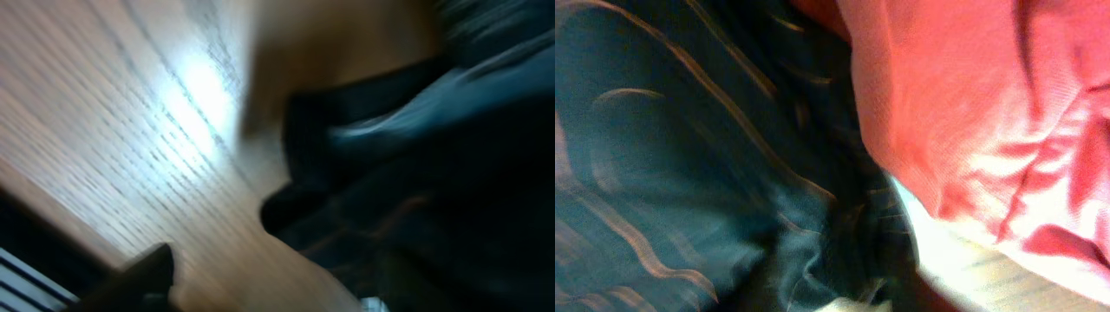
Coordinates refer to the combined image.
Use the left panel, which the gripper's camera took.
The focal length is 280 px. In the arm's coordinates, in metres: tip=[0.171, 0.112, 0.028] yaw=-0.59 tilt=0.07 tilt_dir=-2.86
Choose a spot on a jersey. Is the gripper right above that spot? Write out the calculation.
Jersey: at (433, 172)
Spot straight below the gripper: (282, 187)
Error right in the picture ~ 0.064 m
Error up in the picture ~ 0.012 m
Picture right, in the arm's axes = (cos(yaw), sin(yaw)) = (cos(-0.59), sin(-0.59)) = (0.831, -0.556)
Picture up, in the arm's axes = (-sin(yaw), cos(yaw)) = (0.556, 0.831)
Move = error right * picture right + error up * picture up = 0.064 * (0.831, -0.556) + 0.012 * (0.556, 0.831) = (0.060, -0.026) m
Target = tip + move = (0.171, 0.112) + (0.060, -0.026) = (0.231, 0.086) m
Length of the move = sqrt(0.060**2 + (-0.026)**2) = 0.065 m
Lined up (within 0.02 m)? 0.065 >= 0.02, so no
